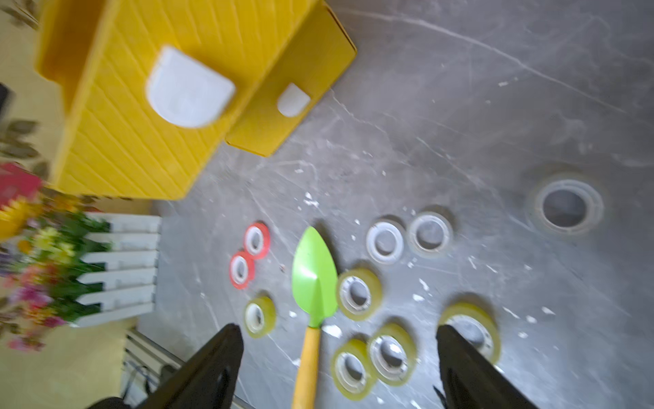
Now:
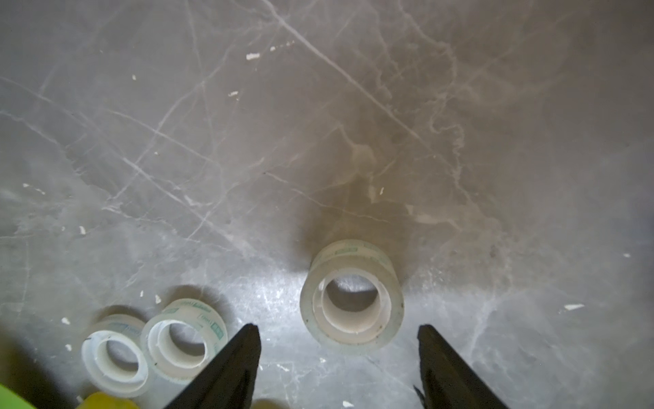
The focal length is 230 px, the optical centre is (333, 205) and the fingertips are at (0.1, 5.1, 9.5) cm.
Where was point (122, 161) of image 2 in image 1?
[415, 139]
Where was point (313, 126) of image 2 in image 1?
[538, 113]
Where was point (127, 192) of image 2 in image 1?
[413, 153]
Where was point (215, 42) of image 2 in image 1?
[482, 81]
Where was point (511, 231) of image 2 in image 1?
out of view
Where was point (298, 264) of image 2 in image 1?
[517, 194]
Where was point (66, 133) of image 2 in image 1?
[392, 127]
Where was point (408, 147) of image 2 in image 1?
[615, 118]
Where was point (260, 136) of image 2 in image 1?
[501, 121]
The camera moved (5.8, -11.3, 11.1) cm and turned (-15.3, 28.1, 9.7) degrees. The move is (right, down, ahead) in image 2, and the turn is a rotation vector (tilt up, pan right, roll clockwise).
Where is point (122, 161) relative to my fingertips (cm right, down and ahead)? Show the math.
In image 1: (415, 139)
Lens distortion: small
Without the rotation = (415, 139) rotated by (15.3, -28.1, -9.7) degrees = (282, 64)
Parallax in x = 282 - 122 = 160 px
Pixels from centre = 282 - 333 = -51 px
Depth = (focal length * move right - pixels from centre * move ahead) / parallax = (230 * 5.8 - (-51) * 11.1) / 160 = (1334 - (-566.1)) / 160 = 1900.1 / 160 = 11.9 cm
Right of the camera: about -11.0 cm
Down from the camera: about -2.1 cm
Offset = (right, down, depth) - fingertips = (-11.0, -2.1, 11.9) - (0.1, 5.1, 9.5) = (-11.1, -7.2, 2.4) cm
If I closed now, would that point be between the fingertips? no
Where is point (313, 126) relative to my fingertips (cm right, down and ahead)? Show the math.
In image 1: (538, 113)
Lens distortion: small, but non-square pixels can throw off triangulation
Estimated depth: about 10.5 cm
Right of the camera: about -0.9 cm
Down from the camera: about -3.4 cm
Offset = (right, down, depth) - fingertips = (-0.9, -3.4, 10.5) - (0.1, 5.1, 9.5) = (-1.0, -8.5, 1.0) cm
If I closed now, would that point be between the fingertips? no
